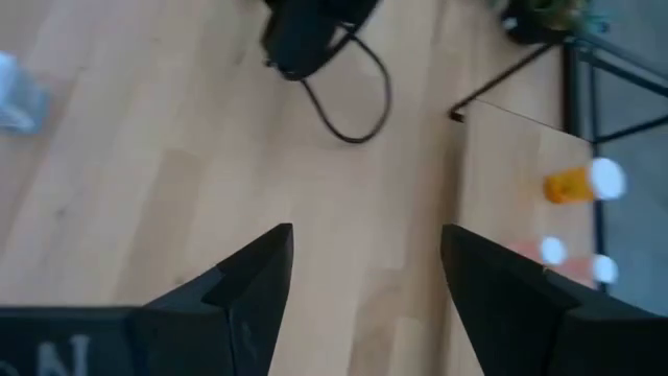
(1) Report the distance the orange bottle lies ahead of the fingertips along the gripper's heading.
A. 4.5 centimetres
B. 8.1 centimetres
C. 14.8 centimetres
D. 26.9 centimetres
Solution: D
(2) Tell me the sideways offset of the orange bottle relative to the end effector.
A. 27.1 centimetres right
B. 27.1 centimetres left
Solution: A
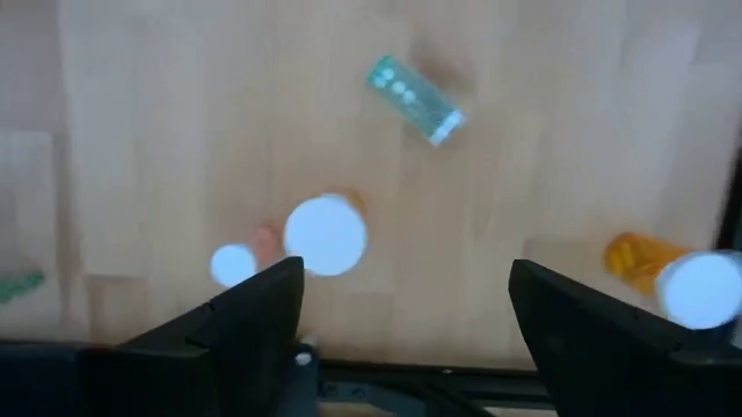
(3) Report the distance the white-capped orange bottle at (x=327, y=235) lies ahead of the fingertips along the gripper's heading.
A. 19.7 centimetres
B. 9.5 centimetres
C. 41.1 centimetres
Solution: B
(4) Tell me the sideways offset of the white-capped orange bottle at (x=327, y=235) relative to the end effector.
A. 3.6 centimetres right
B. 3.6 centimetres left
Solution: B
